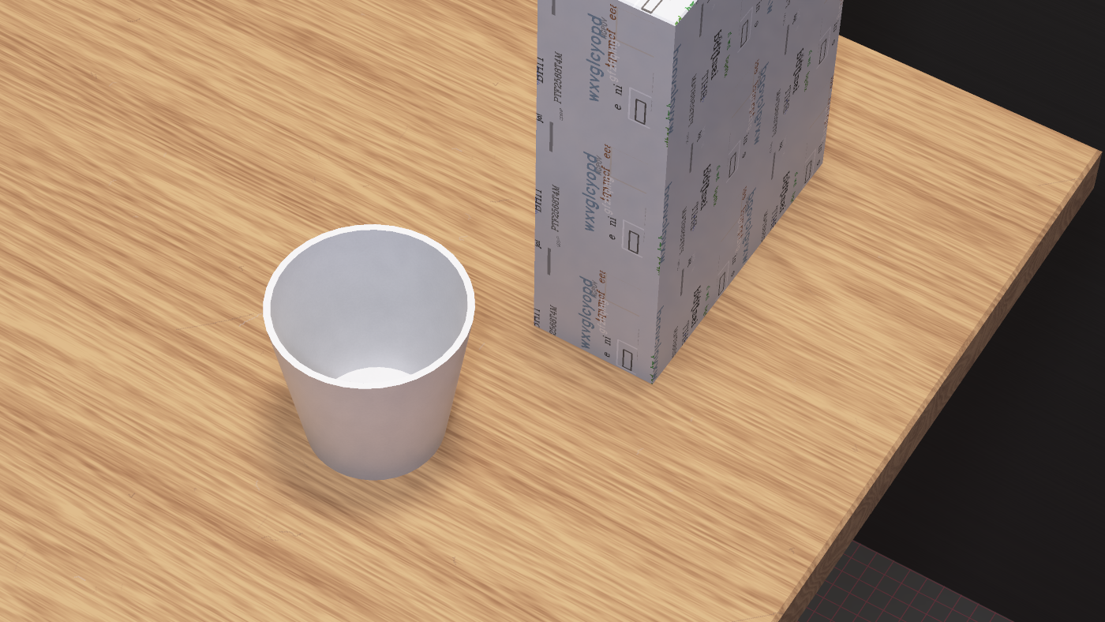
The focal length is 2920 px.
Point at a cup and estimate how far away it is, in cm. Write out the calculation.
Location: (371, 334)
Edge pixels: (329, 466), (389, 226)
Span in the image = sqrt((389 - 329)^2 + (466 - 226)^2) = 247 px
Real span: about 10.6 cm
Depth = focal length * real span / span in the image = 2920 * 10.6 / 247 = 125.3 cm
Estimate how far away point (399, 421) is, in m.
1.210
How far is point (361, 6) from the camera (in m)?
1.431
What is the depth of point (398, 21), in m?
1.425
